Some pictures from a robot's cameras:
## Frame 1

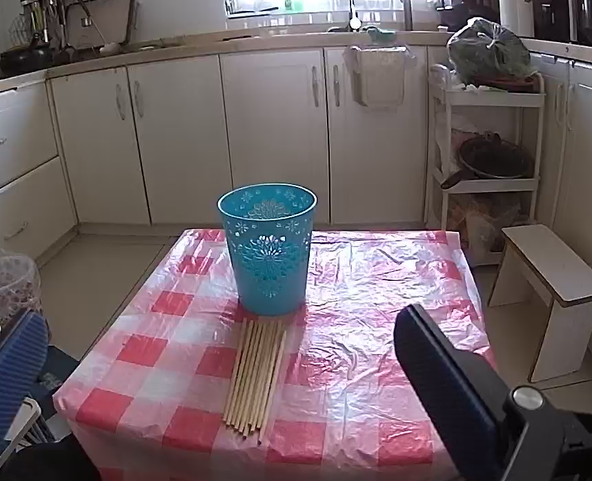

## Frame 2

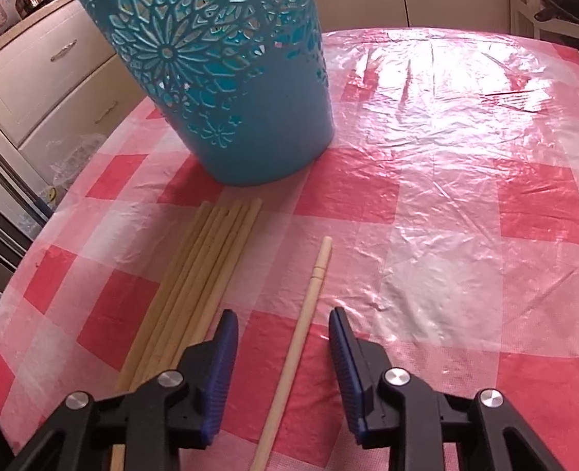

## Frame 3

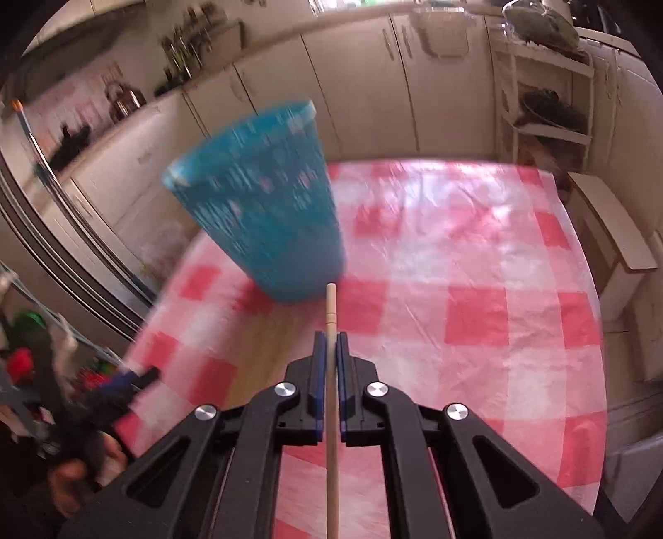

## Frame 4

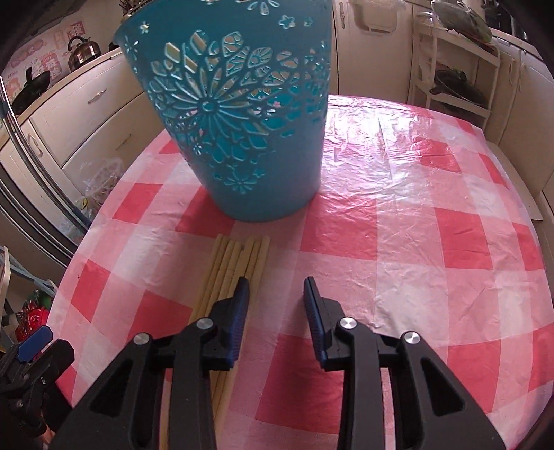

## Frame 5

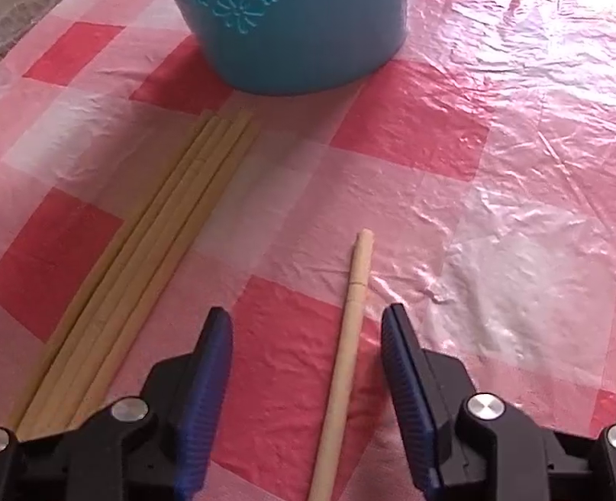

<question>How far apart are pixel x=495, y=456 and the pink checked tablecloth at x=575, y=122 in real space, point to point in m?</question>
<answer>Around 0.14 m, point to point.</answer>
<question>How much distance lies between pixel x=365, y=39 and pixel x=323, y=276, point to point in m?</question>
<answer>My estimate is 0.10 m.</answer>
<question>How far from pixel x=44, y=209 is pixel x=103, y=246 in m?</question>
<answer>The distance is about 0.04 m.</answer>
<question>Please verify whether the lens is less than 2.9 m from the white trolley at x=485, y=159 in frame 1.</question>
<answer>Yes.</answer>
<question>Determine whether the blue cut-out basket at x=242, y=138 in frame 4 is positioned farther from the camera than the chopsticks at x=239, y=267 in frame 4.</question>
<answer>No.</answer>
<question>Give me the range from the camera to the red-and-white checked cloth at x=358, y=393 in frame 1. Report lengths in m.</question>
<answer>Roughly 0.45 m from the viewpoint.</answer>
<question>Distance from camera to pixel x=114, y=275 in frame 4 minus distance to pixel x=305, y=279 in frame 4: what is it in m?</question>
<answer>Pixel x=114, y=275 in frame 4 is farther by 0.03 m.</answer>
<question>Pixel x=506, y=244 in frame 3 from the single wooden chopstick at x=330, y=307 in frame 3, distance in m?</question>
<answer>It comes to 0.20 m.</answer>
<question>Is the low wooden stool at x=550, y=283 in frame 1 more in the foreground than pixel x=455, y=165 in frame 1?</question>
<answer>Yes.</answer>
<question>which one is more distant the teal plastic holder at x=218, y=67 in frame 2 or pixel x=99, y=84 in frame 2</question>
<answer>Pixel x=99, y=84 in frame 2 is the more distant one.</answer>
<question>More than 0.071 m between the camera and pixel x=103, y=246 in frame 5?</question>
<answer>Yes.</answer>
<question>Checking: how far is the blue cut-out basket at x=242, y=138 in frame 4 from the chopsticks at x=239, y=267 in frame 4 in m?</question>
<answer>Around 0.08 m.</answer>
